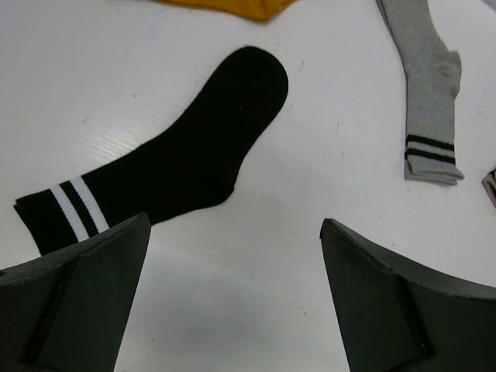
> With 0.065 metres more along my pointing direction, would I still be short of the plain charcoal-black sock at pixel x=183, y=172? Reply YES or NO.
YES
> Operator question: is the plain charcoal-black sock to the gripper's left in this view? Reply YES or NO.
YES
